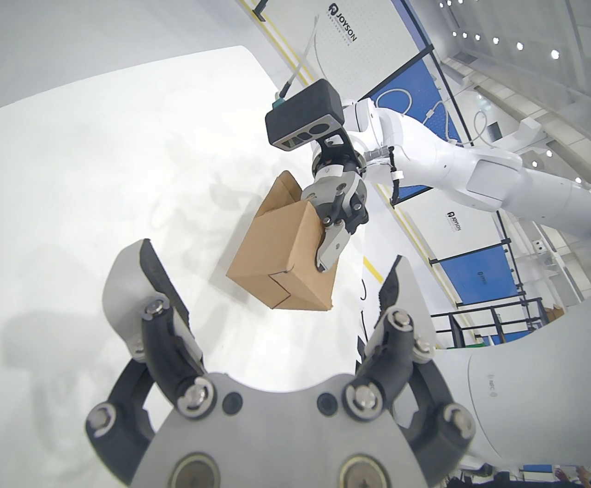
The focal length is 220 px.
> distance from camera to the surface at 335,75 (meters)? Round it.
2.5
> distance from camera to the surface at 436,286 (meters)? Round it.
3.4
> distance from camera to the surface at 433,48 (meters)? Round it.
2.0
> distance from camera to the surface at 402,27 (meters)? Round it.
2.0
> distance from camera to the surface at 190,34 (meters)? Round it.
1.4
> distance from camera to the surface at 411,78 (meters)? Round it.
2.2
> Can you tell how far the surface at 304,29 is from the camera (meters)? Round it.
2.3
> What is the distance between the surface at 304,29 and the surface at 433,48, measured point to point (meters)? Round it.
1.4
